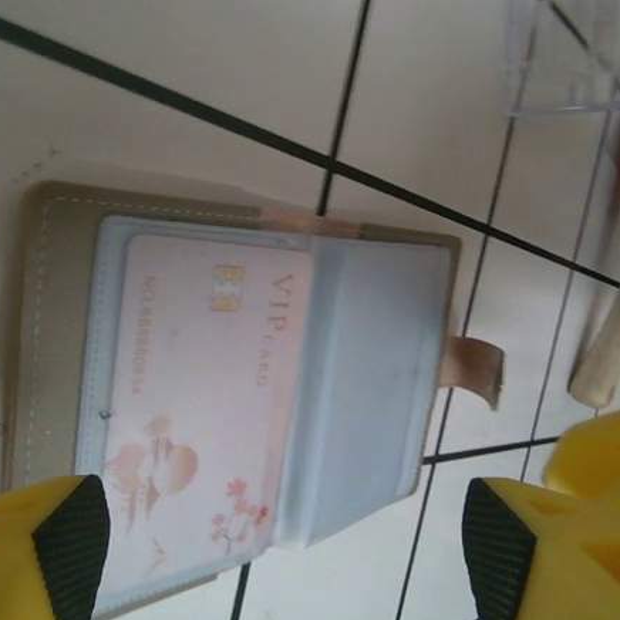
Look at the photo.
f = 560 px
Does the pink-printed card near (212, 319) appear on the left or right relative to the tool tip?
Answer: Left
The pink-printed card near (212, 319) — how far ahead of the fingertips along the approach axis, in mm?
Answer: 51 millimeters
